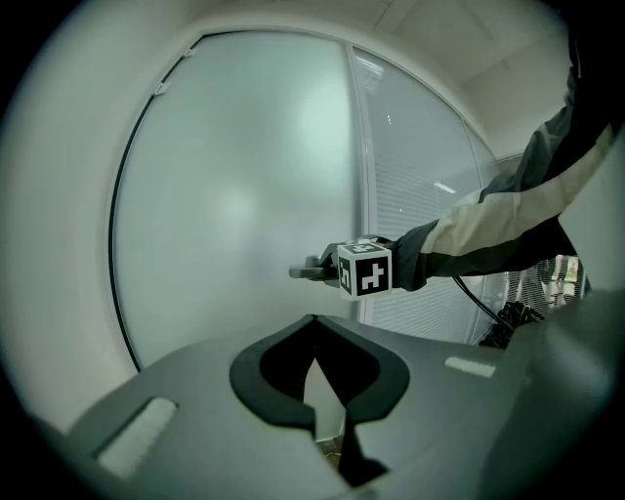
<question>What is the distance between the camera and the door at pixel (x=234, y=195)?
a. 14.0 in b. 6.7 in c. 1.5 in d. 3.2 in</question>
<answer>a</answer>
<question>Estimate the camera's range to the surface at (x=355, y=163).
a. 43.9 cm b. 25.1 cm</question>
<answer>a</answer>
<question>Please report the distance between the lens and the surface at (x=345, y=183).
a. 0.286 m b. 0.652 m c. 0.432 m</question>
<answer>c</answer>
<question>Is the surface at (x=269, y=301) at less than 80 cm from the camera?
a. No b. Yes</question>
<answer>b</answer>
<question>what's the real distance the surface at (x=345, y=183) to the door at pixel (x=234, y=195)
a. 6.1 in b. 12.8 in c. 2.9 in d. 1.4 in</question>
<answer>b</answer>
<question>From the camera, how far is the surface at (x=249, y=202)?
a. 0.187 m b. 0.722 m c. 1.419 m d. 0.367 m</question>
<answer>d</answer>
